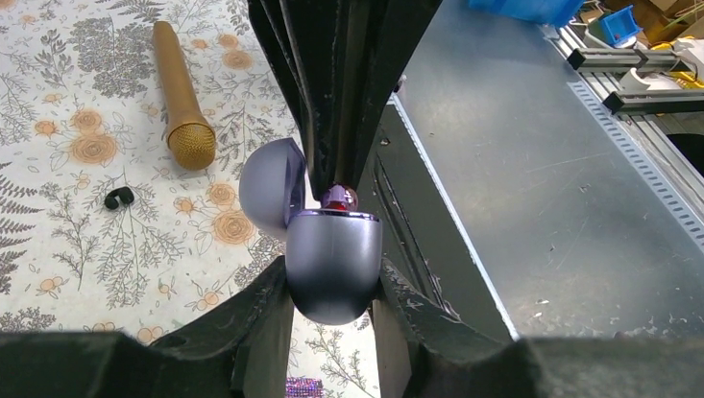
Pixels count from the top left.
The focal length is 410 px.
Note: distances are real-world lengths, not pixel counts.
Pixel (197, 344) and pixel (138, 173) sit about 15.9 inches from each other.
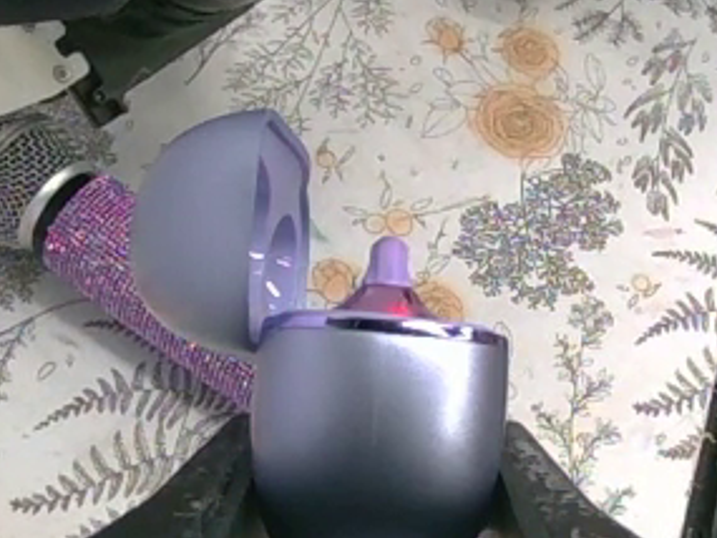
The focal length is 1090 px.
Pixel (594, 33) and pixel (683, 335) sit about 6.2 inches from each other.
